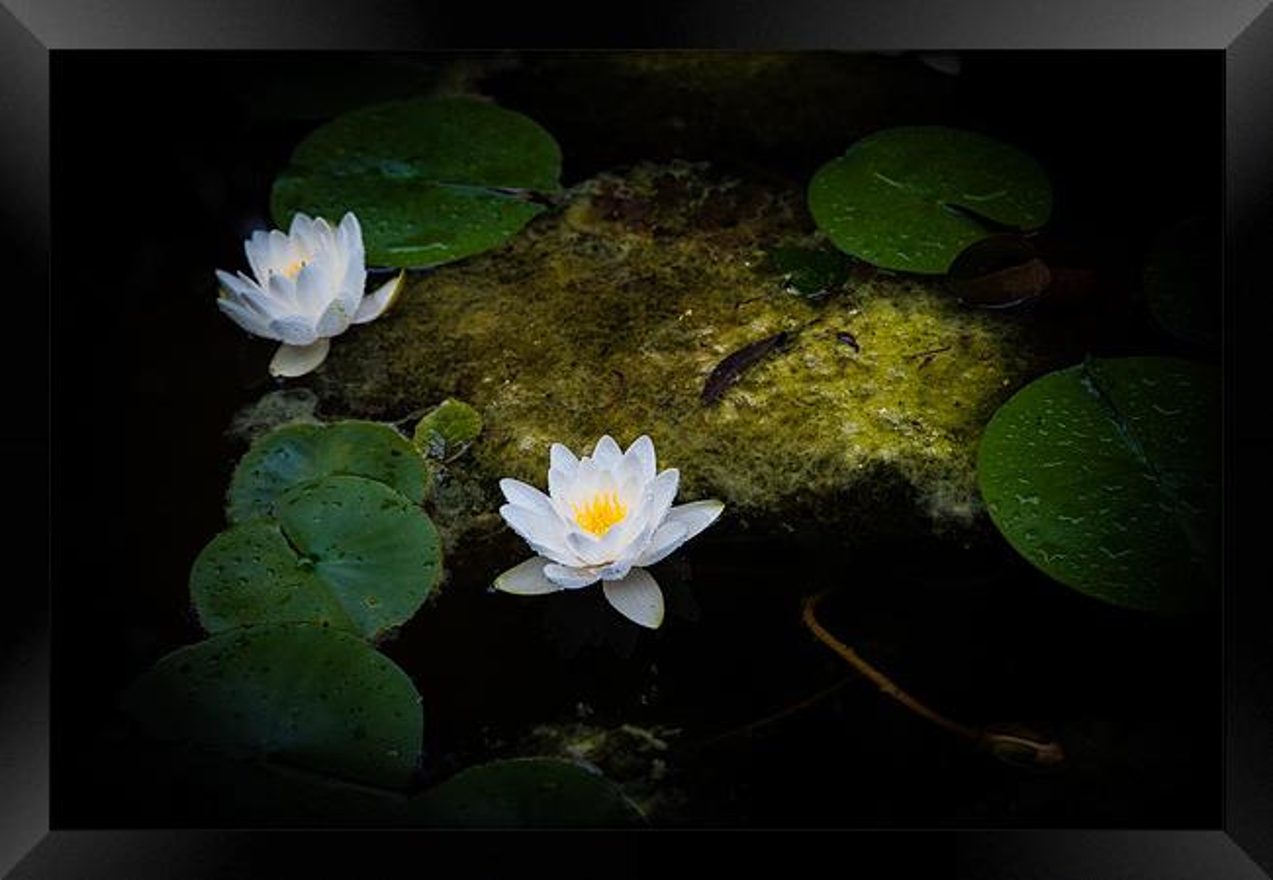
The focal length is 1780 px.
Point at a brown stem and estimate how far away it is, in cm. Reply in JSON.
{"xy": [980, 737], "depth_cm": 83.8}
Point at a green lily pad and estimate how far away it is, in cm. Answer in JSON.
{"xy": [288, 702], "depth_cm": 84.7}
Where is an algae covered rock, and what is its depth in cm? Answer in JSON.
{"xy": [657, 353], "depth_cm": 103.1}
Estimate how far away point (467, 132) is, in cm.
115.9
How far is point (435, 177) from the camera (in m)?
1.14
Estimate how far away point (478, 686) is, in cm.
86.5
